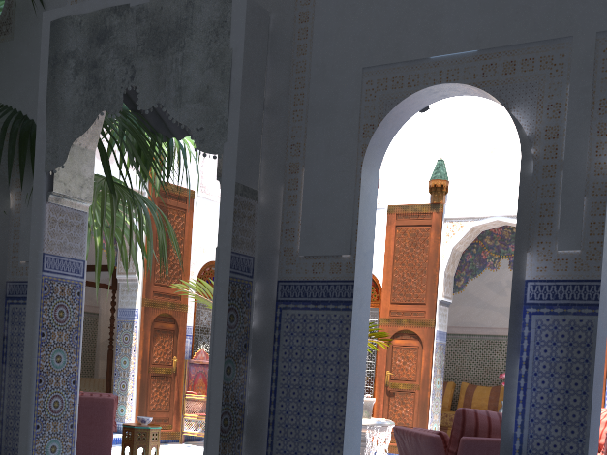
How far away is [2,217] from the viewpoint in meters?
4.79

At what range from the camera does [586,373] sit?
302 cm

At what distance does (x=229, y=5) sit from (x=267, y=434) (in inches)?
72.2

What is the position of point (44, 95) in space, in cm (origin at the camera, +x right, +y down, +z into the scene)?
(-127, -63, 438)

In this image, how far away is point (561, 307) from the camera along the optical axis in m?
3.11

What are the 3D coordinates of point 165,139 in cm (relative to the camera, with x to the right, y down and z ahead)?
(-82, -51, 527)

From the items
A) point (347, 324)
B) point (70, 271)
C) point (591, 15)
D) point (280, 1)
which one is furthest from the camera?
point (70, 271)

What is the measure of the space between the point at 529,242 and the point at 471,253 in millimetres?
5409

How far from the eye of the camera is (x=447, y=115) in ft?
28.5

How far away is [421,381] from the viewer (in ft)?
26.9

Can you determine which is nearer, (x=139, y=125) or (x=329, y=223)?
(x=329, y=223)

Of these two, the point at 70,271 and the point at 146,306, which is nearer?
the point at 70,271

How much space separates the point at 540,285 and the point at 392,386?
5.34 meters

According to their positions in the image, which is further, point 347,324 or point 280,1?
point 280,1

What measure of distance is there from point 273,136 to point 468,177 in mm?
4790

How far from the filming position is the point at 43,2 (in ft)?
16.1

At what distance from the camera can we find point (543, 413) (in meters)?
3.07

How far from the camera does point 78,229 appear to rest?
175 inches

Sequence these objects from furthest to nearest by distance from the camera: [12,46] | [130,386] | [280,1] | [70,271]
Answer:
[130,386], [12,46], [70,271], [280,1]

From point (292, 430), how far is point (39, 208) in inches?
67.5

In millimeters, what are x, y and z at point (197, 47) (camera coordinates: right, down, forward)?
(-458, -753, 3883)

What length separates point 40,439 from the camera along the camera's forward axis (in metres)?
4.12

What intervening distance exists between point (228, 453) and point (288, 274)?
84 centimetres
